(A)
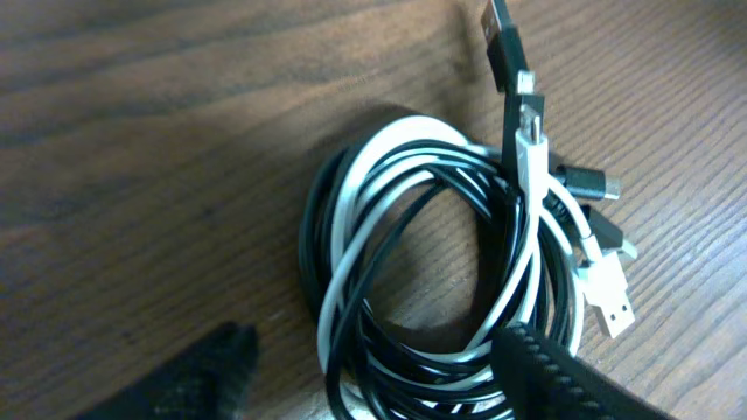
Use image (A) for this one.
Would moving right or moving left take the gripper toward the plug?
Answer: right
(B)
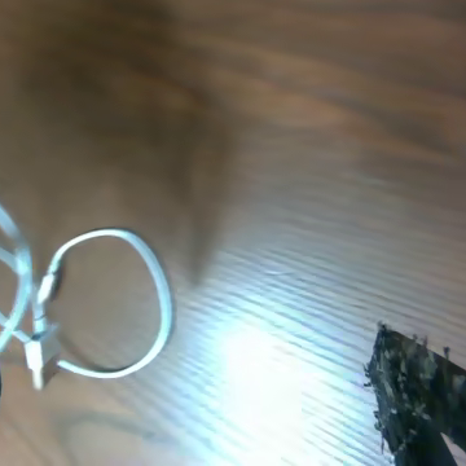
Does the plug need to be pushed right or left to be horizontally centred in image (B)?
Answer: right
